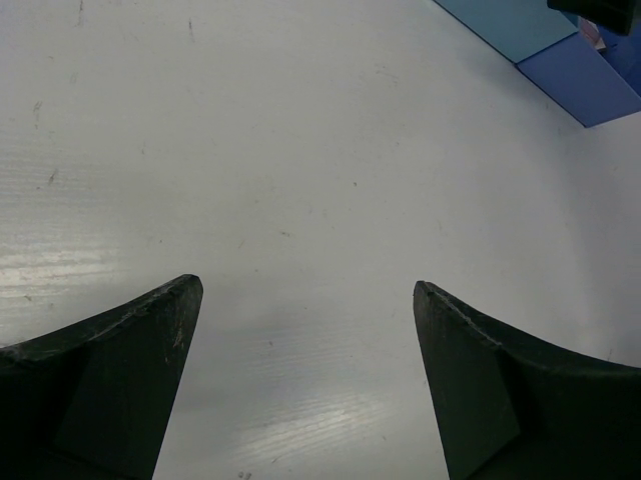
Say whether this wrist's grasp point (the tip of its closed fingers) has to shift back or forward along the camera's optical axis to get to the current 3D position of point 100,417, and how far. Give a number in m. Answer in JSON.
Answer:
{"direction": "back", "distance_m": 0.065}

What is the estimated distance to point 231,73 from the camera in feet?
0.903

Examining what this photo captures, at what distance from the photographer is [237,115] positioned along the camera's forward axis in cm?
27.4

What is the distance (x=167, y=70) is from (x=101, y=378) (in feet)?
0.740

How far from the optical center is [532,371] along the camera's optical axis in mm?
67

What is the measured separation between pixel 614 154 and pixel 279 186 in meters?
0.554

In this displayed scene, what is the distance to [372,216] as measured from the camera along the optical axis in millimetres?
325

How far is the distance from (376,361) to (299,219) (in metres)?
0.127

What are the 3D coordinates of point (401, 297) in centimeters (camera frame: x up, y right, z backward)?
(-4.5, 6.8, -33.1)

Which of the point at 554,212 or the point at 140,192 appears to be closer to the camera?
the point at 140,192

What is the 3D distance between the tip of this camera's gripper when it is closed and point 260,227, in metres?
0.132

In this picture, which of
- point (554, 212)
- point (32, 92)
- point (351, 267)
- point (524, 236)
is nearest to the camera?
point (32, 92)

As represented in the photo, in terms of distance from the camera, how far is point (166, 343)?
12.0cm

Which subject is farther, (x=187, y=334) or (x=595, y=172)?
(x=595, y=172)

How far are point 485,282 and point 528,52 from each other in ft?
0.879

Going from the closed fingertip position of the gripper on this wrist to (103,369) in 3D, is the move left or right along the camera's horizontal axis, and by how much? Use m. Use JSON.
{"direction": "left", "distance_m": 0.041}

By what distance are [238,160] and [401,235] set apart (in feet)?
0.497

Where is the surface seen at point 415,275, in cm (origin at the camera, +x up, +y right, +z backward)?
(-2.8, 8.2, -34.2)

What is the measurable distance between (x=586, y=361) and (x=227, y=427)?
224mm

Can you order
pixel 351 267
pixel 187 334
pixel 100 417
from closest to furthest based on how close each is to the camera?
pixel 100 417
pixel 187 334
pixel 351 267

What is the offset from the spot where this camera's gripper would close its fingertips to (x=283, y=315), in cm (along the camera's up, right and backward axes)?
(-3.3, -1.9, -12.5)

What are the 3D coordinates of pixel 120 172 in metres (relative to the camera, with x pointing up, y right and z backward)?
(0.042, -0.118, -0.231)

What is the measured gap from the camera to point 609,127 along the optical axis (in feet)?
1.888

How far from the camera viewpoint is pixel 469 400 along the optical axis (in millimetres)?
94

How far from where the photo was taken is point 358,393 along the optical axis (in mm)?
298

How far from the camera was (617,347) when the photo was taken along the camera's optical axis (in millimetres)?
511

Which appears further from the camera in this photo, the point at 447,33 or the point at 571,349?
the point at 571,349
